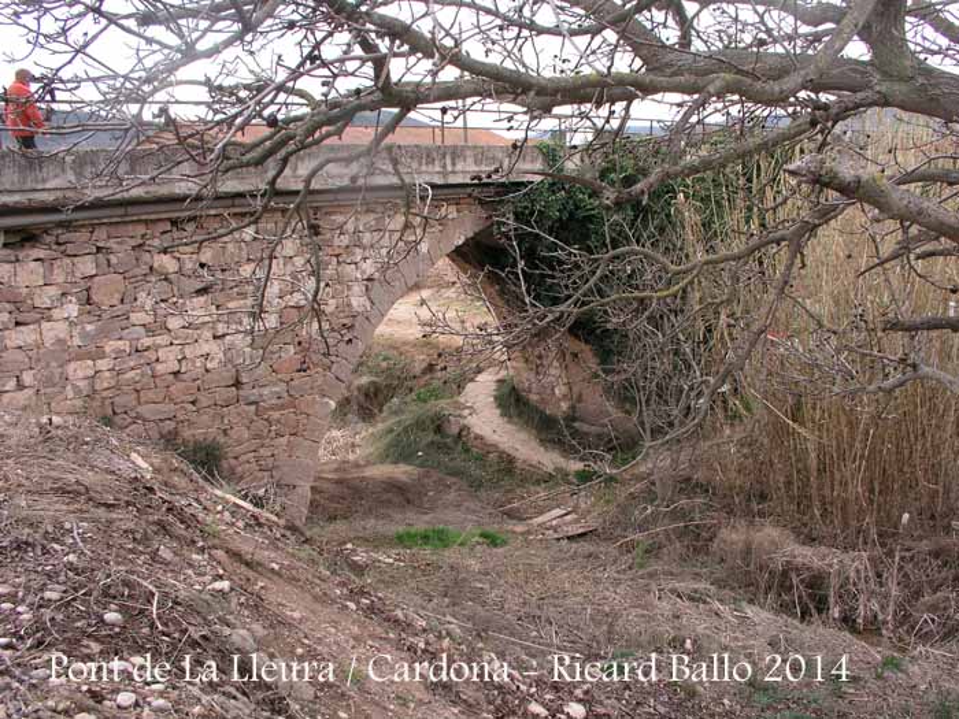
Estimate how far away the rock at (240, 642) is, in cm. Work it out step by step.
Edge pixels: (228, 640), (255, 640)
Real size ~ 9.4 cm
Size in pixels = 255 - 228 = 27 px
Focal length ~ 910 px
Depth = focal length * real size / size in pixels = 910 * 9.4 / 27 = 316.8 cm
